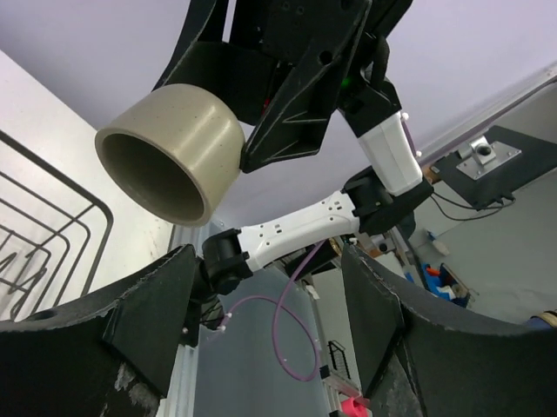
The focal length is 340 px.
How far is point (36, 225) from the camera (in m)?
0.441
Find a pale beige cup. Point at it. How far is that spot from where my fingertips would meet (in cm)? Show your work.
Where the fingertips would meet: pixel (265, 267), depth ≈ 14.8 cm
Pale beige cup: pixel (171, 151), depth ≈ 13.7 cm
Ahead = object depth − fingertip depth = 13.7 − 14.8 = -1.1 cm
Right of the fingertips ≈ -3.8 cm
Down from the fingertips ≈ -4.9 cm
Total distance = √(ahead² + right² + down²) = √((-1.1)² + (-3.8)² + (-4.9)²) = 6.3 cm
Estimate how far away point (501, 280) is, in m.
2.705
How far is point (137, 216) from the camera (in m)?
0.626
